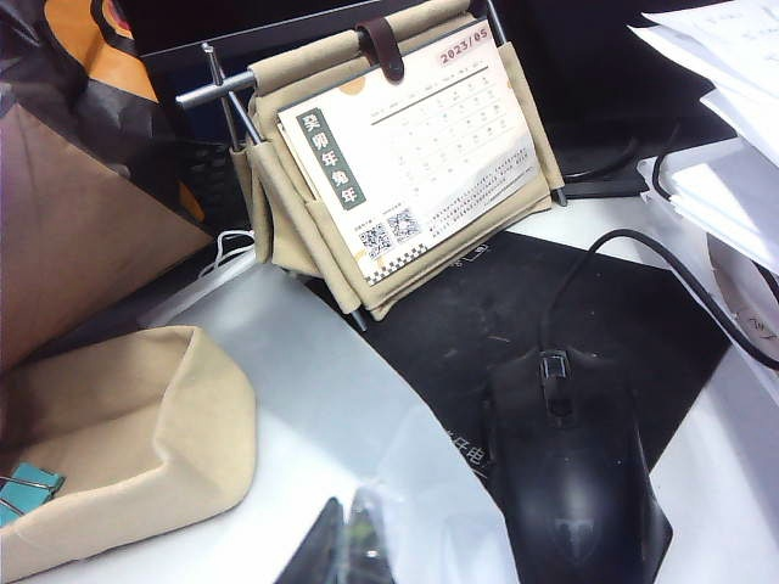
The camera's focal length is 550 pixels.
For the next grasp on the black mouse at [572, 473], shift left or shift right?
Right
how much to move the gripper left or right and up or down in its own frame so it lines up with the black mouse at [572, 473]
70mm to the right / 78mm down
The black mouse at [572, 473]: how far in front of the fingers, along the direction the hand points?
74mm
